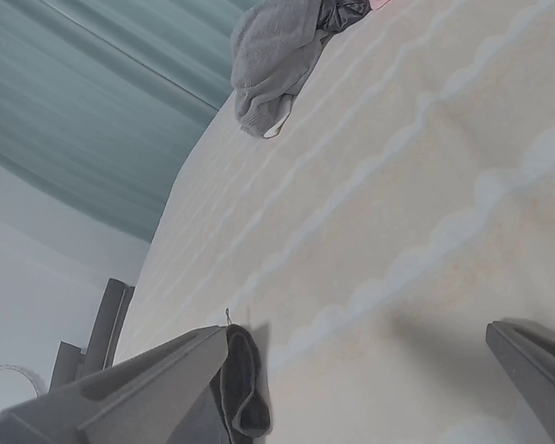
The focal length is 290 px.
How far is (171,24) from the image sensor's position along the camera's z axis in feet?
4.331

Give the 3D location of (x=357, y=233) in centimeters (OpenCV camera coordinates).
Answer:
(4.6, 0.7, 16.2)

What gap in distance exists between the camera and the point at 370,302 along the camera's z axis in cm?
13.5

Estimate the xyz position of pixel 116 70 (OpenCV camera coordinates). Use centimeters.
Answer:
(-99.8, -85.0, 151.5)

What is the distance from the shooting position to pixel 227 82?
1562 mm

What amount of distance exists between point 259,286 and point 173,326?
264 millimetres

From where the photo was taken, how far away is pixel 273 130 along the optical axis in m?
0.373

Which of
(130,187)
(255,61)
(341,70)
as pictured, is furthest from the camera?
(130,187)

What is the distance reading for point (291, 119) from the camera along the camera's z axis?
1.140ft

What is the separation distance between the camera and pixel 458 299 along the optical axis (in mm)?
96

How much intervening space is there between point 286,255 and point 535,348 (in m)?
0.179

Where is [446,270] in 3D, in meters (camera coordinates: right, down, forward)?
(0.068, 0.022, 0.105)

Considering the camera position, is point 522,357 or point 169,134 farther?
point 169,134

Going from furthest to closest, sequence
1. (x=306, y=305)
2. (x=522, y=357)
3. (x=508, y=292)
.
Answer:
(x=306, y=305) > (x=508, y=292) > (x=522, y=357)

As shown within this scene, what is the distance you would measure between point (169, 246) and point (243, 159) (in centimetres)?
40.3

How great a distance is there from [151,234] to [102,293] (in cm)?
69.8

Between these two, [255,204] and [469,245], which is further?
[255,204]

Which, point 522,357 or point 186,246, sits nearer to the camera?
point 522,357

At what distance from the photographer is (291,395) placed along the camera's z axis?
15.9 centimetres

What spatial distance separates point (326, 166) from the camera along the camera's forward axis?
0.737 ft

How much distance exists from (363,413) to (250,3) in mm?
1607

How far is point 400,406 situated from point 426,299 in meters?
0.046

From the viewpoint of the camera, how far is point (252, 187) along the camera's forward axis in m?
0.363
